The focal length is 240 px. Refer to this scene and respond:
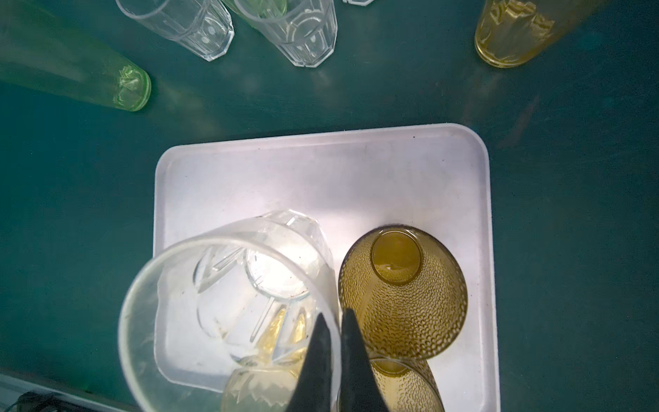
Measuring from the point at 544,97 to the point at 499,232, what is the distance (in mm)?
124

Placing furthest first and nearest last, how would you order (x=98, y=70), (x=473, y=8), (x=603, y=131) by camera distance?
(x=98, y=70)
(x=473, y=8)
(x=603, y=131)

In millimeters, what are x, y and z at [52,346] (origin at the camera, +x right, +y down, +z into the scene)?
(-416, 197, 361)

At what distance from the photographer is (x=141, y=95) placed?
1.032 ft

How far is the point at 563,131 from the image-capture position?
0.215 m

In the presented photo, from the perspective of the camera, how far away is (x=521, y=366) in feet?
0.732

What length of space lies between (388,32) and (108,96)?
1.131 ft

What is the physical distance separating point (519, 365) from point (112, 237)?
50.3 centimetres

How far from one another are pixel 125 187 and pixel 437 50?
429 mm

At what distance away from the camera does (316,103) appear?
0.880ft

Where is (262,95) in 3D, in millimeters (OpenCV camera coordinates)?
(-81, -126, 284)

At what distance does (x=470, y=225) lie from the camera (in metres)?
0.231

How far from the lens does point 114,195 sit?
1.102ft

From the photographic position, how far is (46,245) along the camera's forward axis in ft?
1.204

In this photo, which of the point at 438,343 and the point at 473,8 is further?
the point at 473,8

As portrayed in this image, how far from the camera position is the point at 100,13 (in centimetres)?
34.7

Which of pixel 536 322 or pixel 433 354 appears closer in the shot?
pixel 433 354
